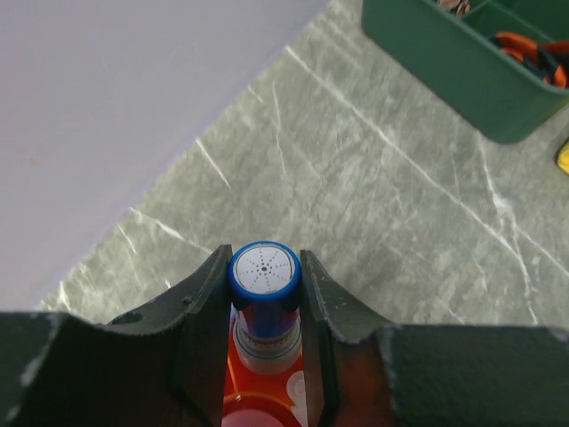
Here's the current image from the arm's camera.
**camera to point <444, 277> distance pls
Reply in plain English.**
I'd estimate 286 mm.

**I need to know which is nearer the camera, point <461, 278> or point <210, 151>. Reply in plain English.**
Point <461, 278> is in front.

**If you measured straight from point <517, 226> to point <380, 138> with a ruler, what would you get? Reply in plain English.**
roughly 143 mm

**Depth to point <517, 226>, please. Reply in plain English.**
I'd estimate 299 mm.

